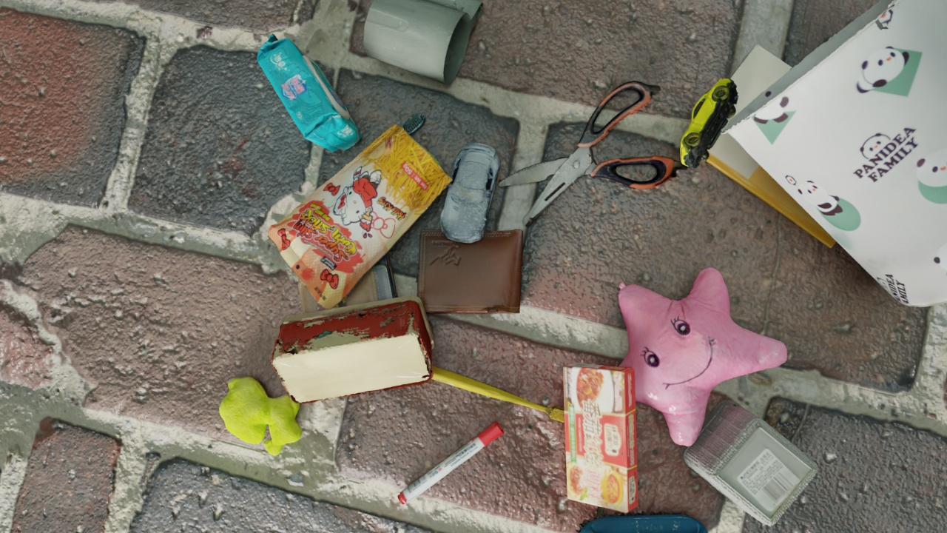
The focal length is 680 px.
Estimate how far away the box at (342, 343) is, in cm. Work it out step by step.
Endpoints: (271, 363), (432, 335)
Actual size ≈ 18.2 cm
Size in pixels = √((432 - 271)² + (363 - 335)²) = 163 px
Depth = focal length · actual size / size in pixels = 680 · 18.2 / 163 = 75.9 cm
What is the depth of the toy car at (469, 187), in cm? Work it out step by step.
Endpoints: (482, 143), (457, 242)
Actual size ≈ 11.8 cm
Size in pixels = √((482 - 457)² + (242 - 143)²) = 102 px
Depth = focal length · actual size / size in pixels = 680 · 11.8 / 102 = 78.7 cm
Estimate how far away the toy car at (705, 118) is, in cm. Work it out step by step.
Endpoints: (734, 81), (681, 164)
Actual size ≈ 11.0 cm
Size in pixels = √((734 - 681)² + (164 - 81)²) = 98 px
Depth = focal length · actual size / size in pixels = 680 · 11.0 / 98 = 76.3 cm
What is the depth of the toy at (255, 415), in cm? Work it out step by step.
Endpoints: (223, 398), (300, 437)
Actual size ≈ 10.3 cm
Size in pixels = √((300 - 223)² + (437 - 398)²) = 86 px
Depth = focal length · actual size / size in pixels = 680 · 10.3 / 86 = 81.4 cm
